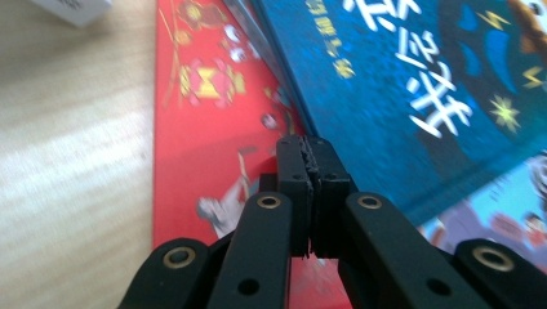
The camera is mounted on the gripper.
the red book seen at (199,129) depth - 105 millimetres.
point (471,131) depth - 124 millimetres.
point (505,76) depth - 143 millimetres.
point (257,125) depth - 112 millimetres.
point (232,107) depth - 110 millimetres.
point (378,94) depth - 119 millimetres.
